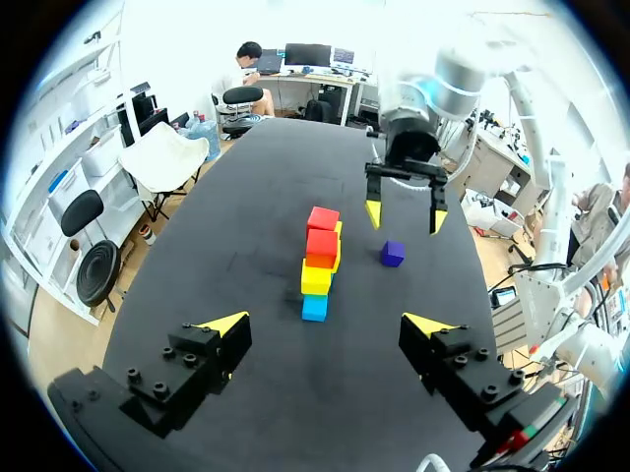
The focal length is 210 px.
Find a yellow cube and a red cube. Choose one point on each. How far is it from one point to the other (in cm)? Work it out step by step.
Yellow cube: at (316, 279), depth ≈ 21.6 cm
Red cube: at (322, 241), depth ≈ 21.2 cm
Offset across the image ≈ 4.1 cm
Depth offset = 21.6 − 21.2 = 0.4 cm
Distance = √(offset across the image² + depth offset²) = √(4.1² + 0.4²) = 4.1 cm
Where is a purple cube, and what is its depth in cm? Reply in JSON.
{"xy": [392, 255], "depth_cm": 32.3}
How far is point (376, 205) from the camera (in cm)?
29.4
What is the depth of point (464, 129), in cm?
168.7
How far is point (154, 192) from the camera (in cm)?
82.8
